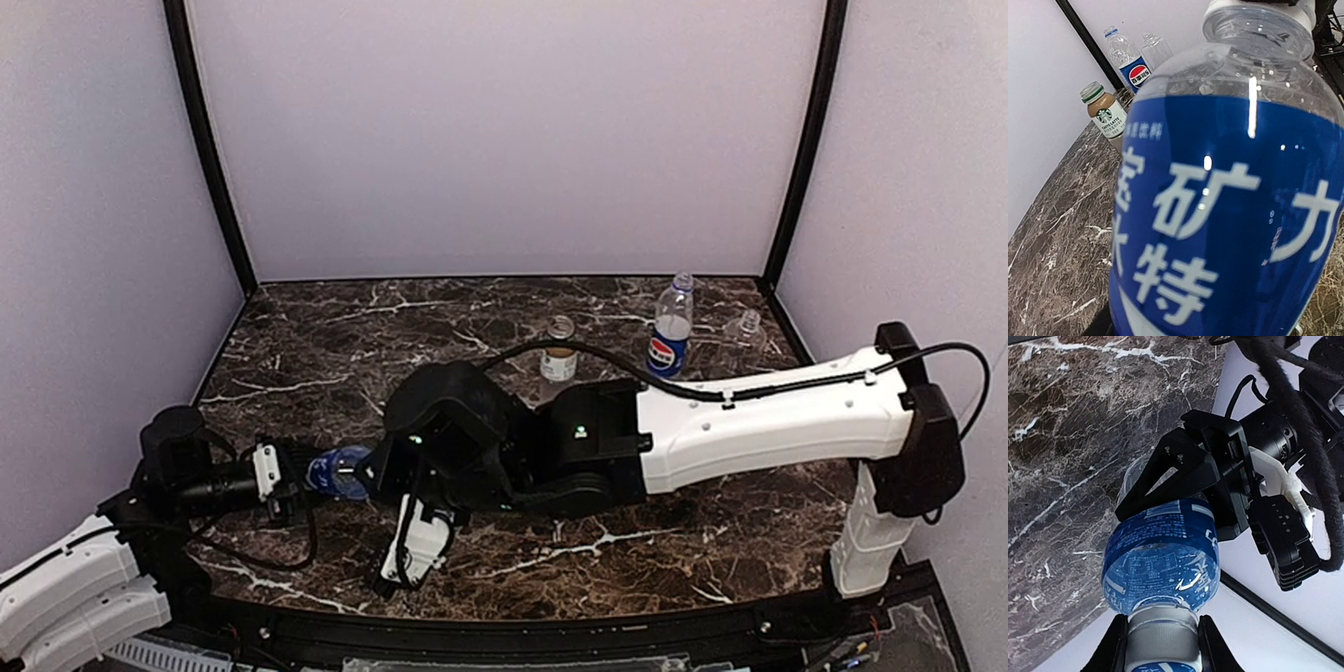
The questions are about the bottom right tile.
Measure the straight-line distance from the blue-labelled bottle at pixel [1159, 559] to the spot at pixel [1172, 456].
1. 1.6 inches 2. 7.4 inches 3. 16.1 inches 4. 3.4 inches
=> 4.
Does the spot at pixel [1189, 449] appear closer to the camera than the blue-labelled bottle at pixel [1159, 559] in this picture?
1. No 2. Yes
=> 1.
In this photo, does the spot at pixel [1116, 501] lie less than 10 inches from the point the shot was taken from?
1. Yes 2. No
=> 2.
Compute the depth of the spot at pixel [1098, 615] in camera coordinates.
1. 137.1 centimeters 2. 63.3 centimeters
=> 2.
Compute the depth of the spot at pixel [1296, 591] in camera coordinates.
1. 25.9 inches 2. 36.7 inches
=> 1.
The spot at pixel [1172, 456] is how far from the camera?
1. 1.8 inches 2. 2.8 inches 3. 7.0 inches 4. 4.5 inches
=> 3.
